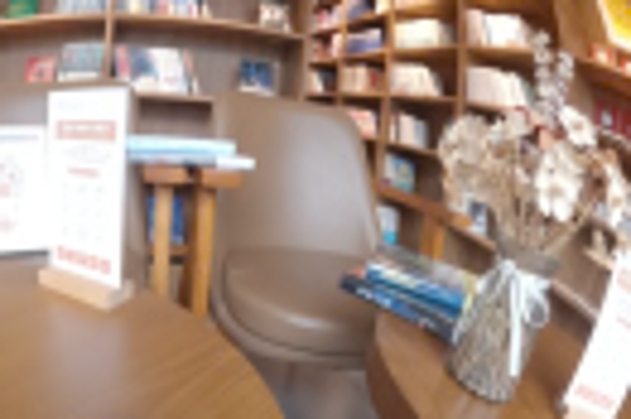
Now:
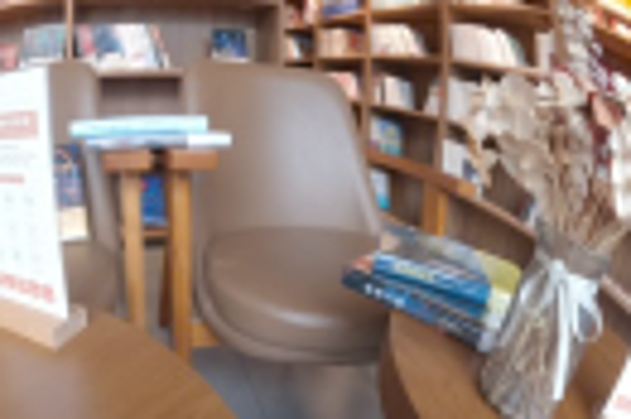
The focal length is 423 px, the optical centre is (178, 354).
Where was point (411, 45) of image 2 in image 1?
[428, 85]
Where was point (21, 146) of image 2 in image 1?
[99, 147]
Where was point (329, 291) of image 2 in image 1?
[330, 298]
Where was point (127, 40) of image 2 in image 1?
[161, 64]
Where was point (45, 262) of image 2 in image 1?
[107, 242]
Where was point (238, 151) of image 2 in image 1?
[259, 176]
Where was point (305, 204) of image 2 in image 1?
[315, 229]
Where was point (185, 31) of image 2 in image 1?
[215, 59]
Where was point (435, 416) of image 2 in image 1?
[408, 382]
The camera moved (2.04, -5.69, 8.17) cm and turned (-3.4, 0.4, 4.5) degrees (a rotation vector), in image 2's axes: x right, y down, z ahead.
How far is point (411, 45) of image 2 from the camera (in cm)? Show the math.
Match in image 1: (428, 85)
Lens distortion: too large to triangulate
Depth by eye ≈ 158.3 cm
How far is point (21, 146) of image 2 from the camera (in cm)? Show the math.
Match in image 1: (99, 147)
Lens distortion: too large to triangulate
Depth by eye ≈ 26.1 cm
